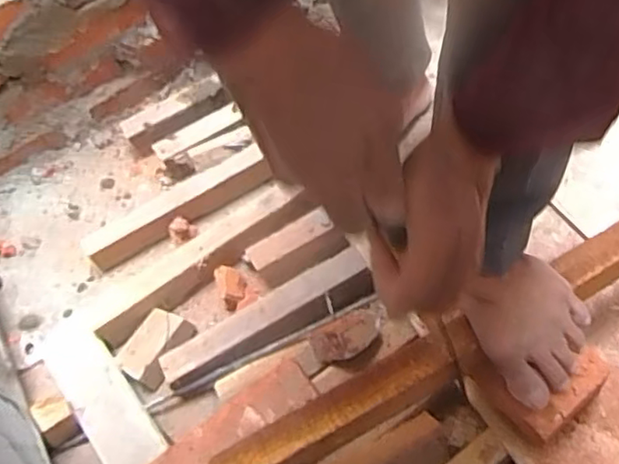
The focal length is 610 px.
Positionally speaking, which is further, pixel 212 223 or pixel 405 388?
pixel 212 223

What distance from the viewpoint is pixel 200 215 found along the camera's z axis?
3.096 feet

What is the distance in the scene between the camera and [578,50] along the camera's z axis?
0.252m

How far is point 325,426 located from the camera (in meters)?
0.546

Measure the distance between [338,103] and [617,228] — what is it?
418 millimetres

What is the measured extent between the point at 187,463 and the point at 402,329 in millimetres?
270

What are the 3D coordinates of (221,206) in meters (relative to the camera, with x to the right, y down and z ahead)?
(-0.125, -0.040, 0.955)

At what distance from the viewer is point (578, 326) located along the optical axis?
1.738ft

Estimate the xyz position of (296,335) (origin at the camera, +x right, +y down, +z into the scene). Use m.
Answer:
(-0.012, 0.127, 0.781)

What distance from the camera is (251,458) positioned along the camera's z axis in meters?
0.551

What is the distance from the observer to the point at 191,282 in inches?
34.35

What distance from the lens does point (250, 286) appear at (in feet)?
2.855

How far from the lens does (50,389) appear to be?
860 millimetres

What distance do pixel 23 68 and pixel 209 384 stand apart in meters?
0.535

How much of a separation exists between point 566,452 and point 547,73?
1.601 ft

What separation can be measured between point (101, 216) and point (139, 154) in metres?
0.120

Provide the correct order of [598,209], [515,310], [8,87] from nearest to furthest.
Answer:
[515,310] → [598,209] → [8,87]

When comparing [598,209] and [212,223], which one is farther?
[212,223]

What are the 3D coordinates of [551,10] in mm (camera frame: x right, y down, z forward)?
(109, -101, 257)

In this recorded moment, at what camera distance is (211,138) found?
0.980 meters

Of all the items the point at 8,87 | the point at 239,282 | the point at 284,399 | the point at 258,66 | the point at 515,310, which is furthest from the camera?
the point at 8,87

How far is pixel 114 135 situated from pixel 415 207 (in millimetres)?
863

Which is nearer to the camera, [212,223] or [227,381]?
[227,381]
